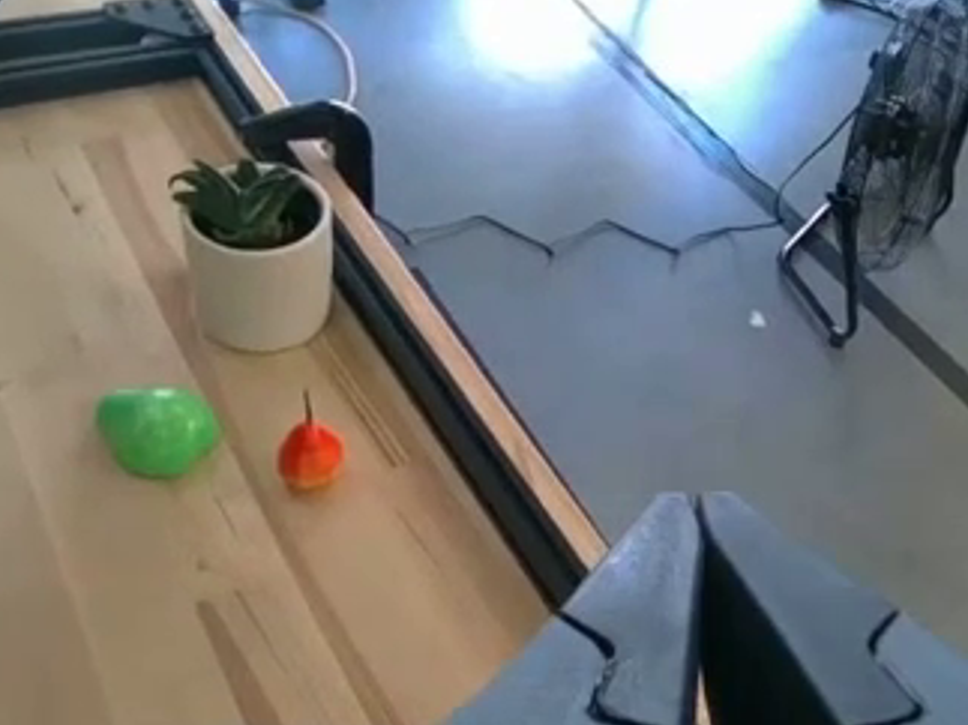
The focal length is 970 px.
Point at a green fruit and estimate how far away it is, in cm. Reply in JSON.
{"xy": [160, 432], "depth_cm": 46.9}
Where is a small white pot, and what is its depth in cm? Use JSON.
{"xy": [259, 289], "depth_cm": 50.2}
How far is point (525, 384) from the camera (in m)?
1.724
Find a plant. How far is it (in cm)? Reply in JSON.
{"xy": [247, 205], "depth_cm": 50.0}
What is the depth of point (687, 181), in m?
2.244
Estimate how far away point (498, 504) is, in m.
0.489
